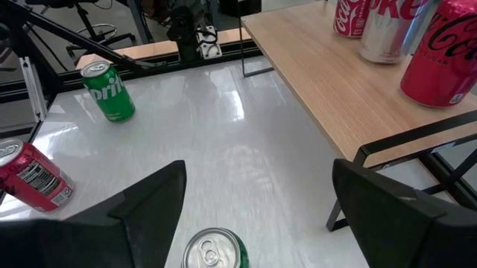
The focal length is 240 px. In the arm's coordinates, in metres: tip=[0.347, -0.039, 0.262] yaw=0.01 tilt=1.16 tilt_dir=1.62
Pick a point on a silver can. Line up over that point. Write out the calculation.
Silver can: pixel (396, 16)
Where the gripper would land: below the image
Offset right in the image: about 0.188 m
Offset up in the image: about 0.253 m
Image right, in the arm's axes = (cos(yaw), sin(yaw)) = (cos(0.01), sin(0.01)) = (1.000, 0.010)
Image up, in the arm's axes = (-sin(yaw), cos(yaw)) = (-0.010, 1.000)
Move = offset right * image right + offset up * image up = 0.188 * (1.000, 0.010) + 0.253 * (-0.010, 1.000) = (0.185, 0.255) m
Goal = tip + move = (0.347, -0.039) + (0.185, 0.255) = (0.532, 0.216) m
Length of the move = sqrt(0.185^2 + 0.255^2) = 0.315 m
Lined up before the move (within 0.02 m)? 0.315 >= 0.02, so no
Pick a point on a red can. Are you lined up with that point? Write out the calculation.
Red can: pixel (35, 182)
Where the gripper would land: below the image
Offset right in the image: about -0.328 m
Offset up in the image: about 0.137 m
Image right, in the arm's axes = (cos(yaw), sin(yaw)) = (cos(0.01), sin(0.01)) = (1.000, 0.010)
Image up, in the arm's axes = (-sin(yaw), cos(yaw)) = (-0.010, 1.000)
Move = offset right * image right + offset up * image up = -0.328 * (1.000, 0.010) + 0.137 * (-0.010, 1.000) = (-0.329, 0.134) m
Goal = tip + move = (0.347, -0.039) + (-0.329, 0.134) = (0.018, 0.095) m
Length of the move = sqrt((-0.329)^2 + 0.134^2) = 0.355 m
Lined up (within 0.02 m)? 0.355 >= 0.02, so no
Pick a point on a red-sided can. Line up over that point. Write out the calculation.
Red-sided can: pixel (352, 13)
Where the gripper would land: below the image
Offset right in the image: about 0.168 m
Offset up in the image: about 0.343 m
Image right, in the arm's axes = (cos(yaw), sin(yaw)) = (cos(0.01), sin(0.01)) = (1.000, 0.010)
Image up, in the arm's axes = (-sin(yaw), cos(yaw)) = (-0.010, 1.000)
Move = offset right * image right + offset up * image up = 0.168 * (1.000, 0.010) + 0.343 * (-0.010, 1.000) = (0.165, 0.345) m
Goal = tip + move = (0.347, -0.039) + (0.165, 0.345) = (0.512, 0.306) m
Length of the move = sqrt(0.165^2 + 0.345^2) = 0.382 m
Lined up before the move (within 0.02 m)? 0.382 >= 0.02, so no
